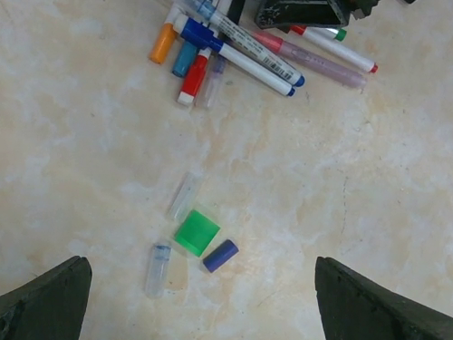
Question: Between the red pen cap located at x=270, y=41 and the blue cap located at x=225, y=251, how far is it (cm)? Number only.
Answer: 17.7

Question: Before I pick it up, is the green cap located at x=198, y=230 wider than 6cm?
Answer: nope

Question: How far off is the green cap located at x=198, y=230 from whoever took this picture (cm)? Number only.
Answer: 31.6

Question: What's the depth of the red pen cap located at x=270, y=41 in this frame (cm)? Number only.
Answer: 32.0

